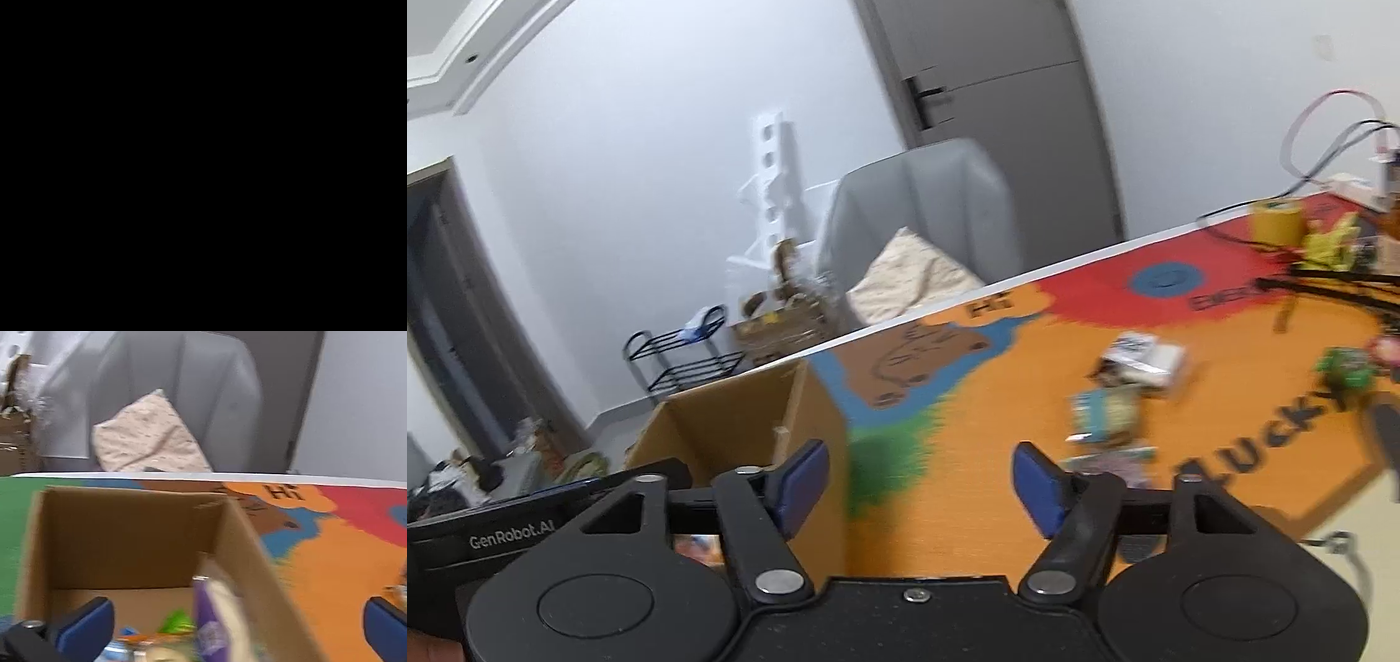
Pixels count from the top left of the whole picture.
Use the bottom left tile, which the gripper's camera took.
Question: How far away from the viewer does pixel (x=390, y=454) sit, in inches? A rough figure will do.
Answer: About 57 in from the camera.

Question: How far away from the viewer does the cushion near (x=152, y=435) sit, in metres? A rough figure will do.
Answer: It's roughly 1.05 m from the lens.

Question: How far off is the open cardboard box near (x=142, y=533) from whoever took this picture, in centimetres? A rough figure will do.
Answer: 33 cm or so.

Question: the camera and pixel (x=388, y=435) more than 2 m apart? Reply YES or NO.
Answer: NO

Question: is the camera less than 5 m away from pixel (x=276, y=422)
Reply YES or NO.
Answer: YES

